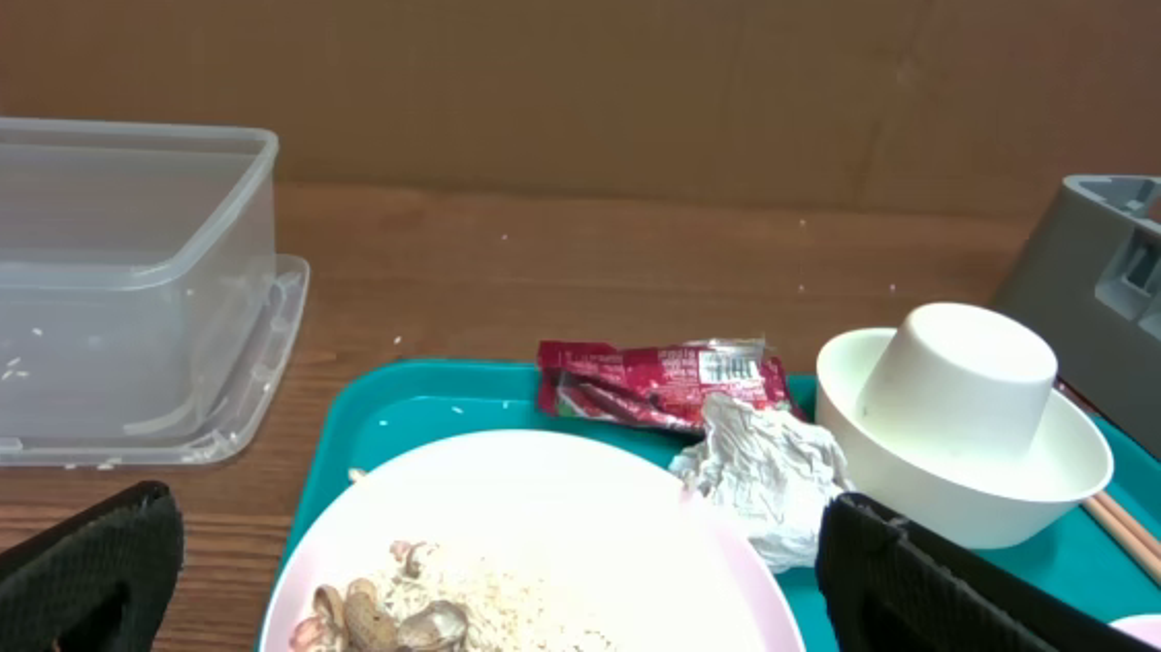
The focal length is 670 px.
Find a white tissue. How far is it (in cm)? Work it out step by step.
Position in the image: (770, 473)
Opposite edges: (736, 522), (795, 418)
Size in pixels = sqrt((795 - 736)**2 + (522 - 418)**2) = 120 px
True size ~ 5.1 cm
Distance from the camera = focal length * true size / size in pixels = 670 * 5.1 / 120 = 28.5 cm
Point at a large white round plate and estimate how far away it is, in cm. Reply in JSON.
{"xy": [508, 490], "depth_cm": 29.3}
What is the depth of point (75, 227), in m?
0.437
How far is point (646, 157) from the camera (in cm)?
60.1
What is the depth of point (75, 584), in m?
0.072
